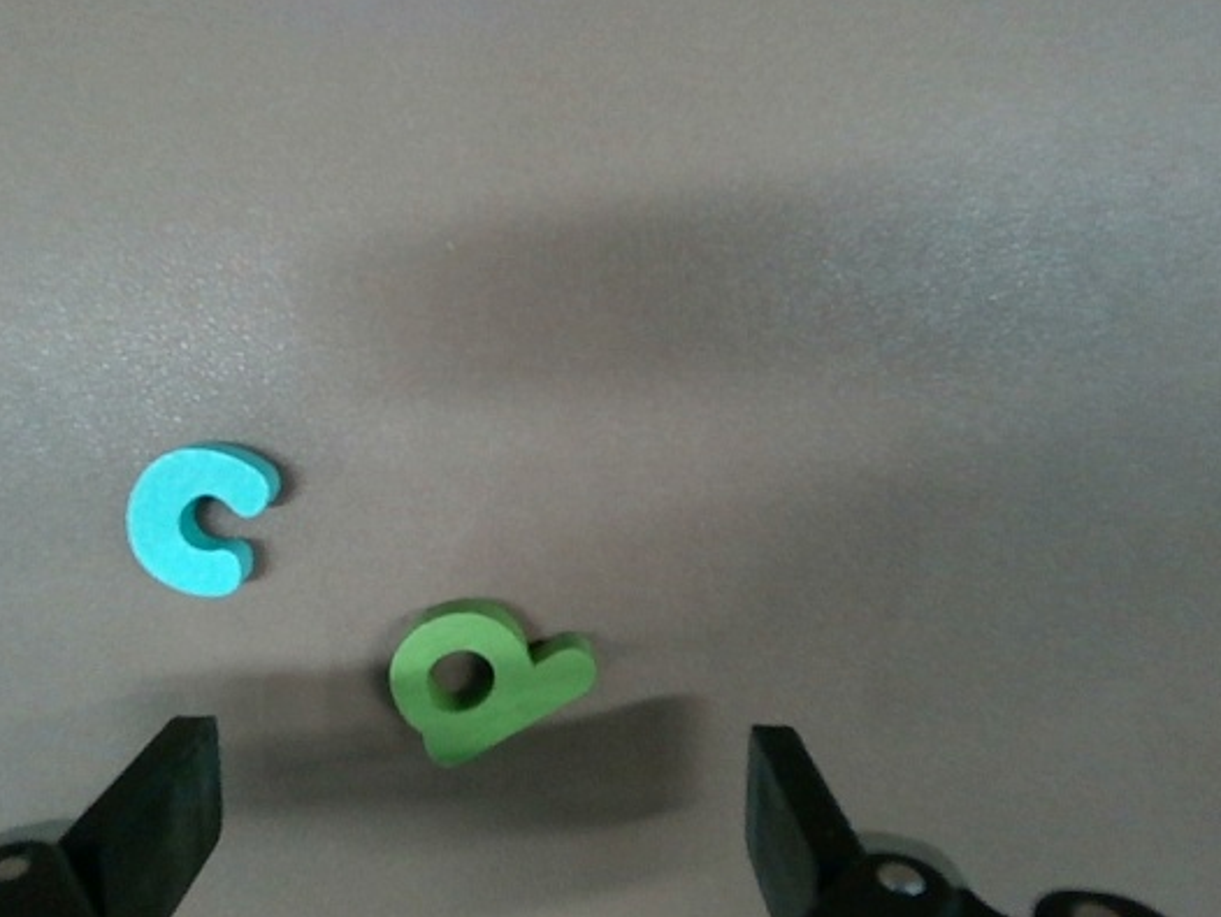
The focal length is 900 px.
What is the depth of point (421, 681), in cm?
15.2
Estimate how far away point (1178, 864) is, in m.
0.168
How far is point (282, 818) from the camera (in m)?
0.161
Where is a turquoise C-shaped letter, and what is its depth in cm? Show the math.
Location: (196, 562)
Endpoints: (172, 585), (223, 443)
Apparent size = sqrt((223 - 172)**2 + (585 - 443)**2) = 151 px
Real size ~ 2.5 cm
Depth = focal length * real size / apparent size = 900 * 2.5 / 151 = 14.9 cm
